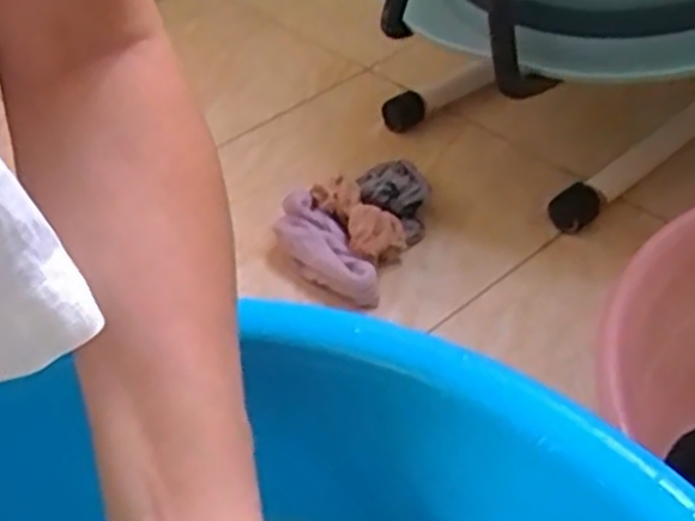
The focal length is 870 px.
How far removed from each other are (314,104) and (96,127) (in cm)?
55.0

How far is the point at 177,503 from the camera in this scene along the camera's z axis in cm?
29.9

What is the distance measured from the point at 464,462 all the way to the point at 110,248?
7.00 inches

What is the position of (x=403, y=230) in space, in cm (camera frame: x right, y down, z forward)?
(4.2, -2.3, 66.3)

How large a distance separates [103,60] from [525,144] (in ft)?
1.726

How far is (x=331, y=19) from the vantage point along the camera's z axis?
0.997 metres

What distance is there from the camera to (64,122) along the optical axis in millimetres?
314

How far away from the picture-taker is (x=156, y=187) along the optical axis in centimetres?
32.4

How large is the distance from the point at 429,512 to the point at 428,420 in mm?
50

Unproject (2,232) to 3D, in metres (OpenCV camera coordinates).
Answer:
(-0.105, -0.008, 0.261)

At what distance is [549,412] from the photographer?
13.90 inches

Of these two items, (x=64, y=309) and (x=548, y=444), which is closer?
(x=64, y=309)

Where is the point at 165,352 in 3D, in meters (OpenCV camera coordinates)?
(-0.065, 0.033, 0.309)

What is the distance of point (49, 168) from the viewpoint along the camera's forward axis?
12.15 inches

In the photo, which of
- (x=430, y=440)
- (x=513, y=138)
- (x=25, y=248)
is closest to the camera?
(x=25, y=248)

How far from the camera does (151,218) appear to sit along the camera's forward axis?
32.0cm

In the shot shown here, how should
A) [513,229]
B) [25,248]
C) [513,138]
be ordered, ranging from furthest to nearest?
[513,138] → [513,229] → [25,248]

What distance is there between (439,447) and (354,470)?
0.053m

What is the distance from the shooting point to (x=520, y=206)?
72.0cm

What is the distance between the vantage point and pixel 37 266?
277 mm

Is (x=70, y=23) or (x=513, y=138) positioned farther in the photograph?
(x=513, y=138)

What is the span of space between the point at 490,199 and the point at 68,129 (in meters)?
0.472

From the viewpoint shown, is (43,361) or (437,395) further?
(437,395)
